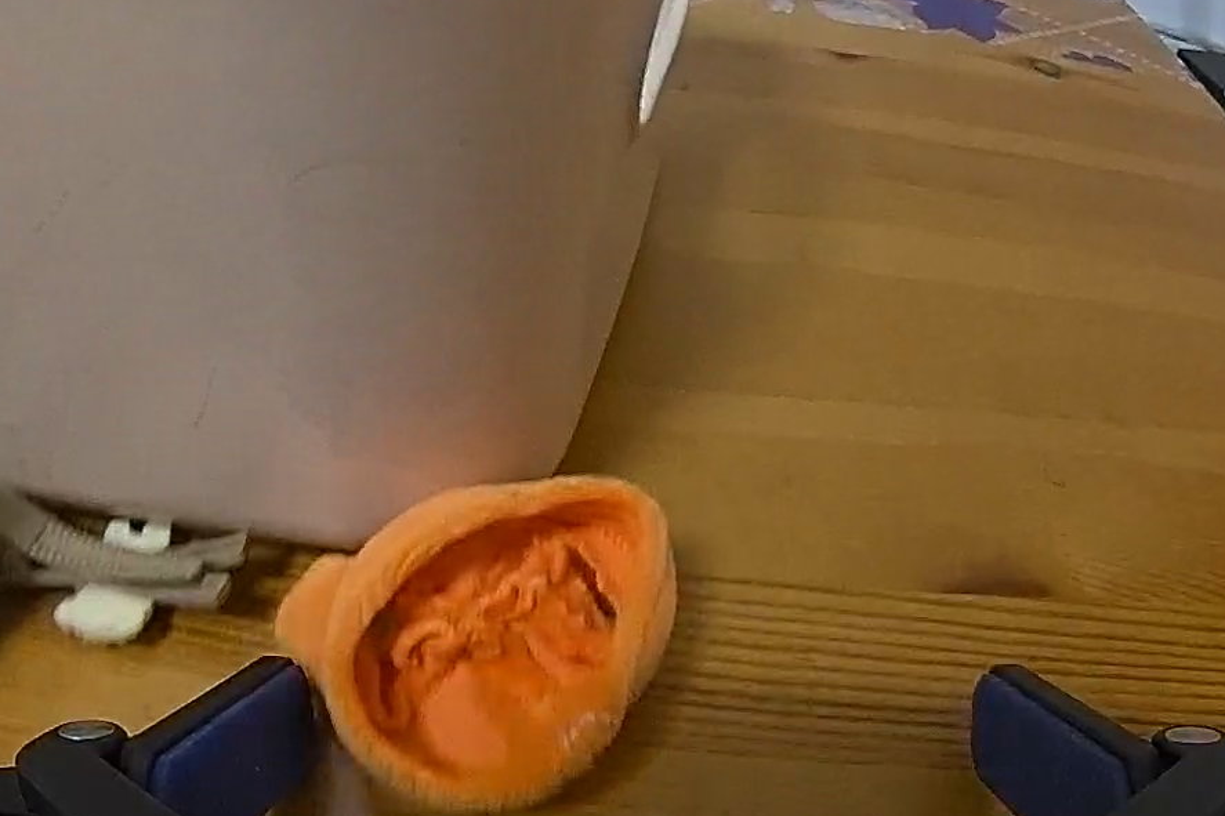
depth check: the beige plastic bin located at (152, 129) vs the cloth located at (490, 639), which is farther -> cloth
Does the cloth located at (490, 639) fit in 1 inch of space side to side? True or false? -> False
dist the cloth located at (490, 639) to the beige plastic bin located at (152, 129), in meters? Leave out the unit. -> 0.08
